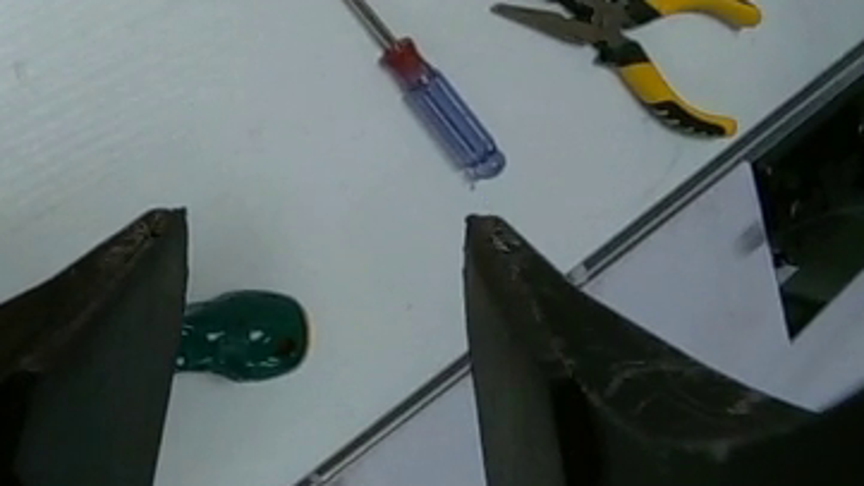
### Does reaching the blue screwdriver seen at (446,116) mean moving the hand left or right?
Right.

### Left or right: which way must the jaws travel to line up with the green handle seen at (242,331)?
Left.

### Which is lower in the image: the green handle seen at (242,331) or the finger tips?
The green handle seen at (242,331).

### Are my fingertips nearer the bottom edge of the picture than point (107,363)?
No.

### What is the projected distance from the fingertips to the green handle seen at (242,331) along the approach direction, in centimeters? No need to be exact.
8cm.

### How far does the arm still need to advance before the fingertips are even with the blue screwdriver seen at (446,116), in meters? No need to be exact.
0.18m.

